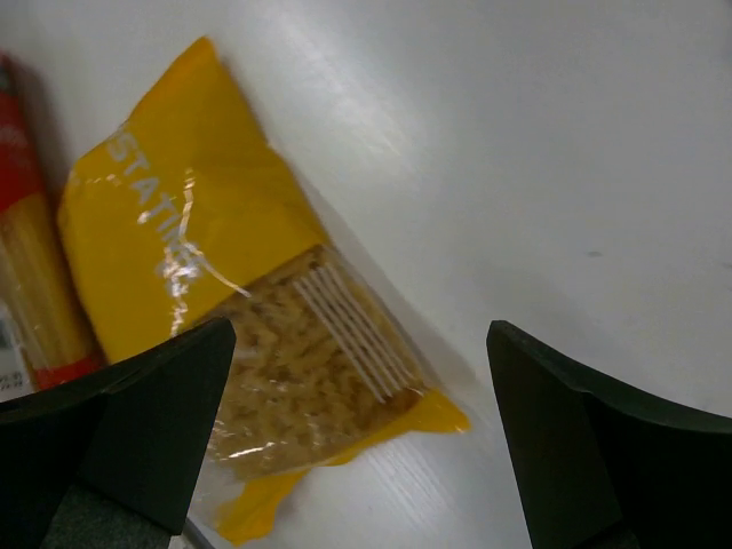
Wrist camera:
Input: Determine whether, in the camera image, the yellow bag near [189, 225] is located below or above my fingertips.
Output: above
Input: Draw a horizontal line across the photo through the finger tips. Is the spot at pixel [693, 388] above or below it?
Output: below
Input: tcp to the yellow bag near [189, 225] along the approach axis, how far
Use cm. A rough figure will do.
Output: 10
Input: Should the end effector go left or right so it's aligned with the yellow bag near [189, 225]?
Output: left
